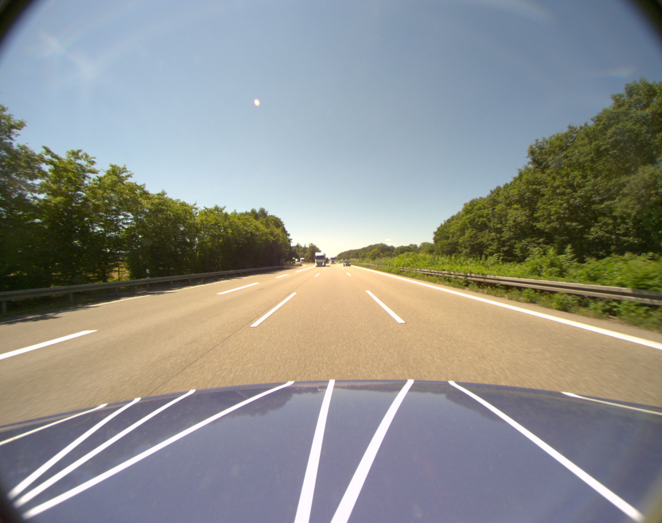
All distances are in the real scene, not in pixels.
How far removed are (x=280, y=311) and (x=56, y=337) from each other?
545 centimetres

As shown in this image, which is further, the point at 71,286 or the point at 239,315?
the point at 71,286

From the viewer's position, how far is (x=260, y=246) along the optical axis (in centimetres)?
4261

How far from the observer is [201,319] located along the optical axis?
23.0ft

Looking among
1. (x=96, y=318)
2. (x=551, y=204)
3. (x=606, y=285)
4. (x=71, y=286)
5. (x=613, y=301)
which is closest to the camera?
(x=613, y=301)

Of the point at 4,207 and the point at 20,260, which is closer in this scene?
the point at 4,207

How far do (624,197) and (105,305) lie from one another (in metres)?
40.9

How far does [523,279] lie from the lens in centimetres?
861

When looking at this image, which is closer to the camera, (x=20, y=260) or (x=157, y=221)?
(x=20, y=260)

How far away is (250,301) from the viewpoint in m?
9.96

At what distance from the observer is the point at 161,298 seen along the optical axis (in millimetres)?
11776

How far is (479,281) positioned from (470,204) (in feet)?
177

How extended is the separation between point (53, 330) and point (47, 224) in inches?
317

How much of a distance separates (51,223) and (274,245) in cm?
3747

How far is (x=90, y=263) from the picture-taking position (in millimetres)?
14060

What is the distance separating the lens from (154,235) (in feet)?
58.2

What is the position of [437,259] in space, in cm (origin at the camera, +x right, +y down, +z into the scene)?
(807, -37, 1785)

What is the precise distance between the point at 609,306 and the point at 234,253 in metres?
33.2

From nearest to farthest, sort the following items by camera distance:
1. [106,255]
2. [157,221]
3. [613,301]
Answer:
[613,301]
[106,255]
[157,221]

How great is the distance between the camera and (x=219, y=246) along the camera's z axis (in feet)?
93.1

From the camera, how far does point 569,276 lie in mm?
7640

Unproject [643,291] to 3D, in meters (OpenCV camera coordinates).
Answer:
(6.73, 0.60, 5.03)

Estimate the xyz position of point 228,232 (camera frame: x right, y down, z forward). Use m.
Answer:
(-12.09, -3.66, 27.16)
